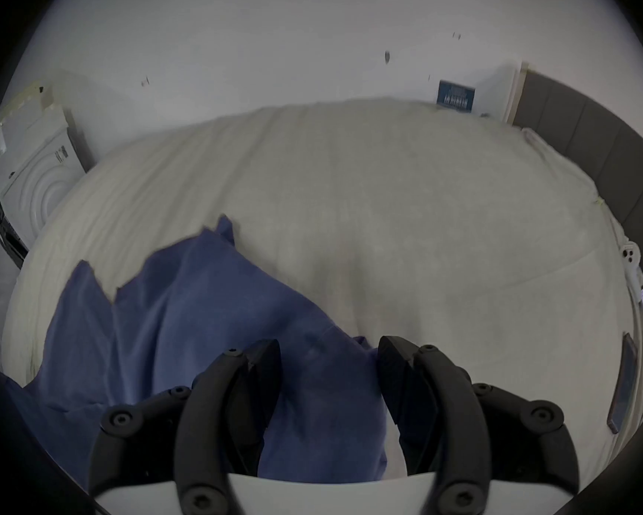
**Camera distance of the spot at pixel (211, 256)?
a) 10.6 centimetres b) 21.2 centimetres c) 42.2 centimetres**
b

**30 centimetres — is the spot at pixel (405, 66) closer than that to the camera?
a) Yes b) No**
b

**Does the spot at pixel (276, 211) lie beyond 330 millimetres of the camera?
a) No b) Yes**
a

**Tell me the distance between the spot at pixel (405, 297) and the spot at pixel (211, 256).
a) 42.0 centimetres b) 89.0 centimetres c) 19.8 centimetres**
c

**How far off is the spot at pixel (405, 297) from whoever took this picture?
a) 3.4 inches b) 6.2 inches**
b

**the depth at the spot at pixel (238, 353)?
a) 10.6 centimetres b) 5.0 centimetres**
a

